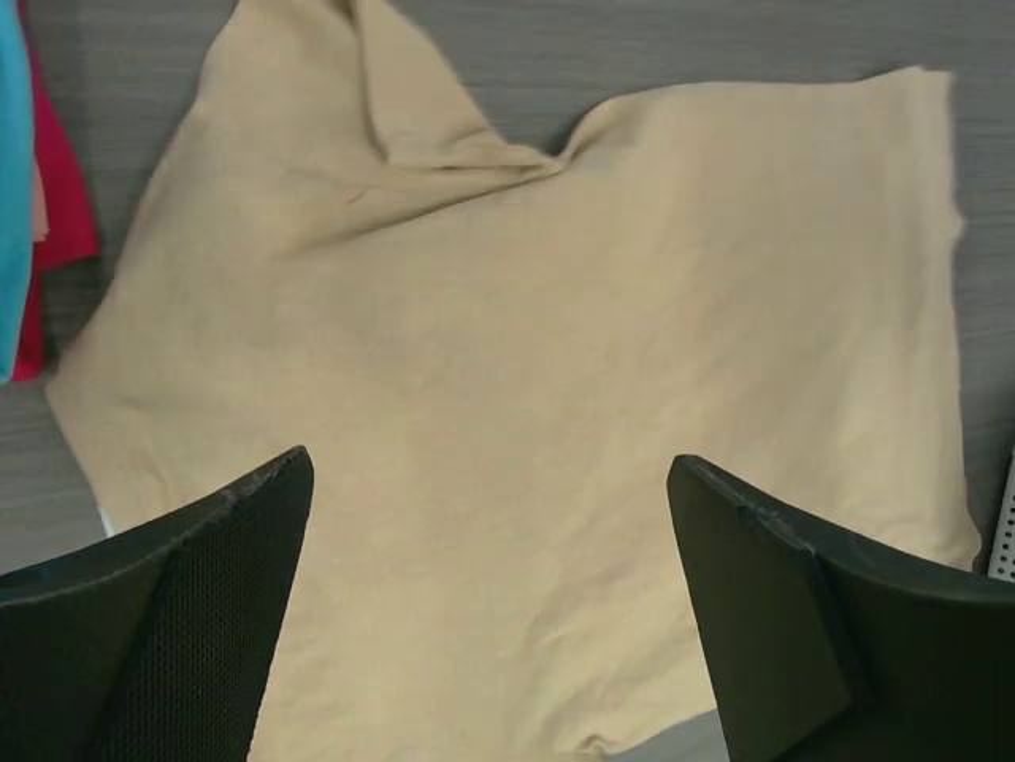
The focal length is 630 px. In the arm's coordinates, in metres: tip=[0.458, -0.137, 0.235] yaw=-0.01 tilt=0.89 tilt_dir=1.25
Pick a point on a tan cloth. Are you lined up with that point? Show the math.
Tan cloth: at (492, 329)
Where the gripper would land if it went straight down: (363, 399)
Gap right in the picture ≈ 0.078 m
Gap up in the picture ≈ 0.041 m
Picture right, in the arm's axes = (cos(yaw), sin(yaw)) = (cos(-0.01), sin(-0.01)) = (1.000, -0.010)
Picture up, in the arm's axes = (-sin(yaw), cos(yaw)) = (0.010, 1.000)
Move = gap right × picture right + gap up × picture up = 0.078 × (1.000, -0.010) + 0.041 × (0.010, 1.000) = (0.078, 0.040) m
Target = tip + move = (0.458, -0.137) + (0.078, 0.040) = (0.536, -0.097) m
Distance to move = √(0.078² + 0.040²) = 0.088 m
Lined up (within 0.02 m)? 0.088 ≥ 0.02, so no
